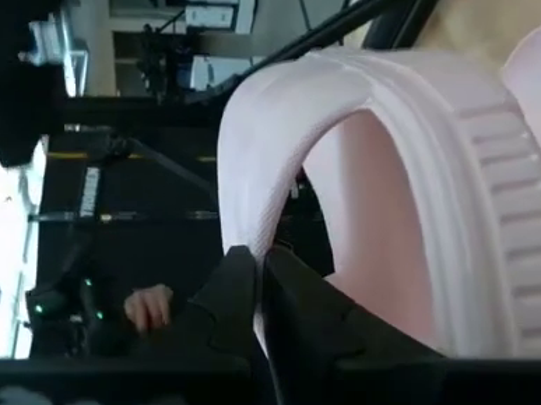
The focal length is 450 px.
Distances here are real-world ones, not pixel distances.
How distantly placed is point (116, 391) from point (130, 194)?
240.7 centimetres

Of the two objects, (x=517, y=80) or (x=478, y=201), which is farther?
(x=517, y=80)

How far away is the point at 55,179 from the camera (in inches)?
88.60

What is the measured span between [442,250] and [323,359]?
36 mm

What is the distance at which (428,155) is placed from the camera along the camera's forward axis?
3.53 inches

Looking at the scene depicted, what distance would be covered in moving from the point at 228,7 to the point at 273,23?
32.68 inches

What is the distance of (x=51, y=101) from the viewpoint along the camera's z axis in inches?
7.66

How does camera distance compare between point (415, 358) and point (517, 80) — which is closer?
point (415, 358)

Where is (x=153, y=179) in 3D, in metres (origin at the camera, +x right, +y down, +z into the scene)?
(-0.645, -0.126, 2.411)

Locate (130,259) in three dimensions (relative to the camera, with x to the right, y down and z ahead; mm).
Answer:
(-688, 278, 2158)

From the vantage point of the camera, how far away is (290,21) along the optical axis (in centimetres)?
337.6

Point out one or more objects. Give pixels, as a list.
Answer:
- strap [420,212]

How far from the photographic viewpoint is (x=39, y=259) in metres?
2.014

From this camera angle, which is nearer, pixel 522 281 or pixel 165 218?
pixel 522 281

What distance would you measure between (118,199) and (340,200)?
7.520ft

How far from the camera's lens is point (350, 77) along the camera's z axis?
0.348ft

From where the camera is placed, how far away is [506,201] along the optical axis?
86 mm

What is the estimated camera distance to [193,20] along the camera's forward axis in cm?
435.9
